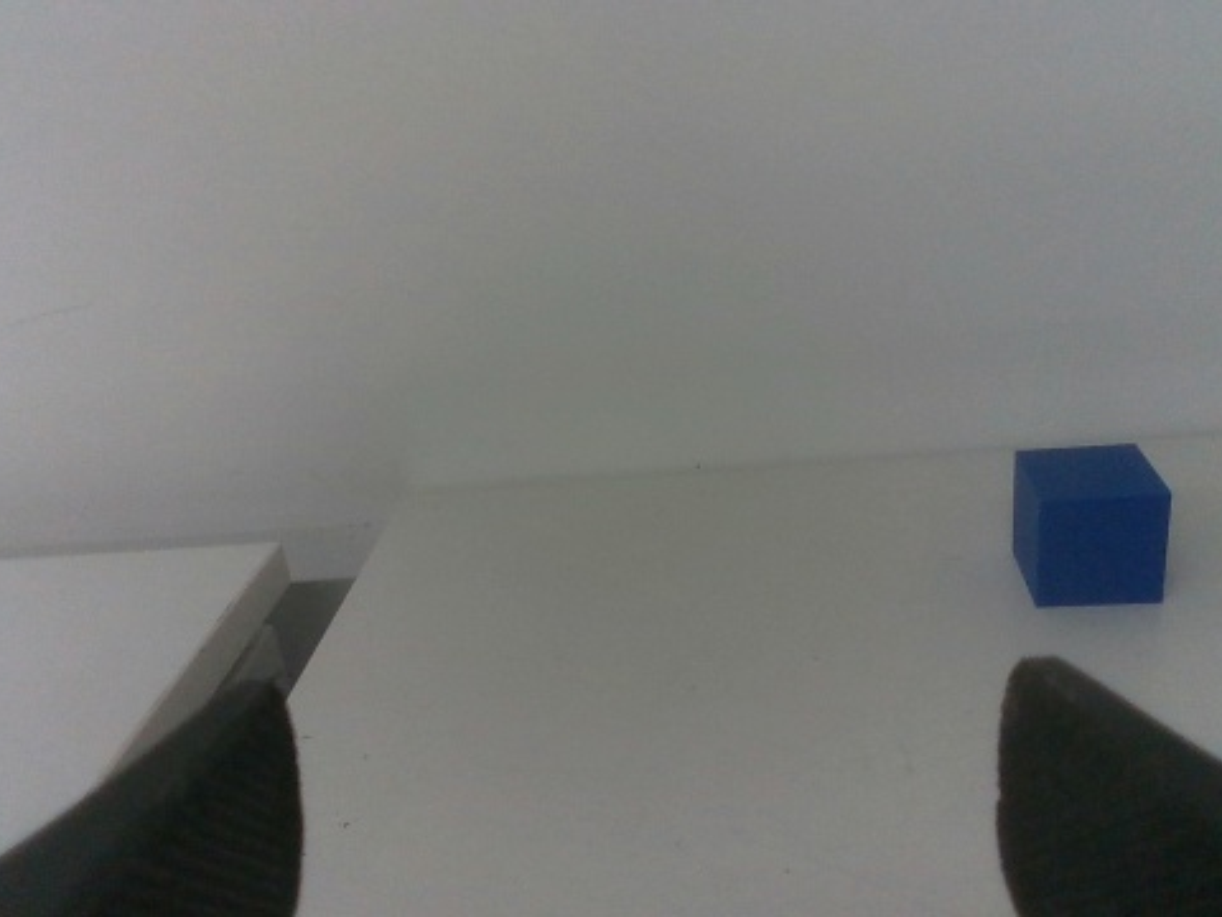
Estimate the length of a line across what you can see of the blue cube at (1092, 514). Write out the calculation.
Real span ≈ 7.0 cm
Edge pixels: (1092, 447), (1092, 602)
Span in pixels = 602 − 447 = 155 px
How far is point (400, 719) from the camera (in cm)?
46.6
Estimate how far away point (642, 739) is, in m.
0.436
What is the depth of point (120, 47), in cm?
58.1
